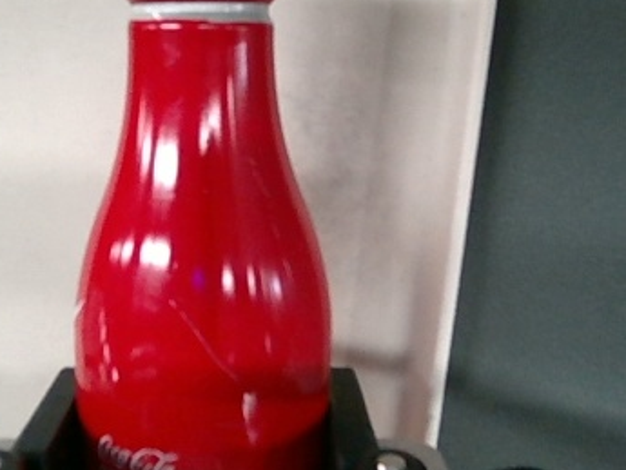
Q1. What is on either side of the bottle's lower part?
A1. Black gripper fingers

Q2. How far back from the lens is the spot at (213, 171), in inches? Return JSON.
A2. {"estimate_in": 4.4}

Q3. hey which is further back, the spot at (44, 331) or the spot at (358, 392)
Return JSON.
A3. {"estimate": "spot at (44, 331)"}

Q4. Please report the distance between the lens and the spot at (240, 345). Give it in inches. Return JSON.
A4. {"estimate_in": 4.5}

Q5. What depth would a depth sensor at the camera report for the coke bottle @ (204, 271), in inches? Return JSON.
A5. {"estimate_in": 4.4}

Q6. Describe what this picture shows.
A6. A shiny red Coca-Cola bottle stands between black gripper fingers, with a pale surface behind it and a dark grey area on the right.

